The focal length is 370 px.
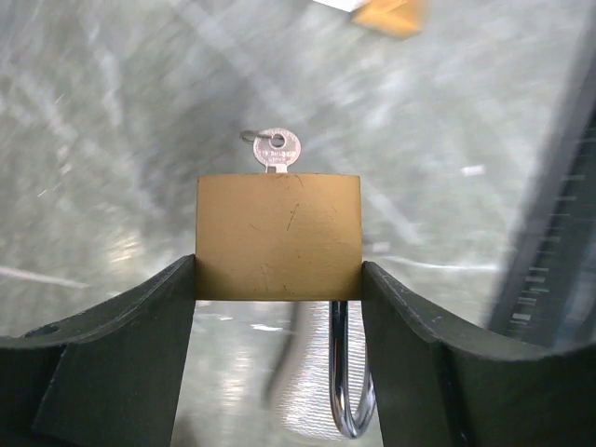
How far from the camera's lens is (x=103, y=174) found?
22.6cm

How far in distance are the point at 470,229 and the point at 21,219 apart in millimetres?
335

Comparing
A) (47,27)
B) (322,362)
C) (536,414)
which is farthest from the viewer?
(322,362)

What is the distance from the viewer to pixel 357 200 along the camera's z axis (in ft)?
0.48

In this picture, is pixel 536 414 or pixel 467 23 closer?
pixel 536 414

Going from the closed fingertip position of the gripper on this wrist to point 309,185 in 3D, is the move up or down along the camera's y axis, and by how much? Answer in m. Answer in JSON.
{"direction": "up", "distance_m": 0.033}

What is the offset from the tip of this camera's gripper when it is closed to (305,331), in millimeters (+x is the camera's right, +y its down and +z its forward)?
(13, 60, 120)

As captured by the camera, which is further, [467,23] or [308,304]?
[467,23]

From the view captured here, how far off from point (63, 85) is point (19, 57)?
0.082 ft

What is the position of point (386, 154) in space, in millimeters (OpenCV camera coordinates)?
(70, -56, 284)

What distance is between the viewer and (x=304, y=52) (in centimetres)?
25.3

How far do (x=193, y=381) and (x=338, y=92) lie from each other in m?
0.23

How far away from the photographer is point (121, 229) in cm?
23.4

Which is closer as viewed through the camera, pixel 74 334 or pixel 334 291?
pixel 74 334

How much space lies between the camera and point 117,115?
22.4 centimetres

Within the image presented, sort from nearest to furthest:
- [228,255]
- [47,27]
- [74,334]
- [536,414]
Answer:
[536,414] → [74,334] → [228,255] → [47,27]

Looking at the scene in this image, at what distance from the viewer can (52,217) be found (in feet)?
0.72

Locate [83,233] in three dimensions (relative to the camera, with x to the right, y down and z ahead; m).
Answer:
(-0.134, 0.005, 0.227)

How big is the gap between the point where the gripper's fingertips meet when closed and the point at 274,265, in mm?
11

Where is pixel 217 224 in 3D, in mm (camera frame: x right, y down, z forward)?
(-31, 0, 141)

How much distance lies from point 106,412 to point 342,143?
0.23 metres

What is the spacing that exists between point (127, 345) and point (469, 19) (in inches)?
13.15

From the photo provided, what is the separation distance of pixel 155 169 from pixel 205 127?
43 mm

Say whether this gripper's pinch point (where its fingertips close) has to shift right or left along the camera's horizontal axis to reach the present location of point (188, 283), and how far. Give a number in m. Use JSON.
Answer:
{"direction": "left", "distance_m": 0.032}

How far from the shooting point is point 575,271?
0.36m

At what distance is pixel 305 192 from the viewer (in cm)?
14.3

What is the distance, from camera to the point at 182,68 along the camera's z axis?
0.23 meters
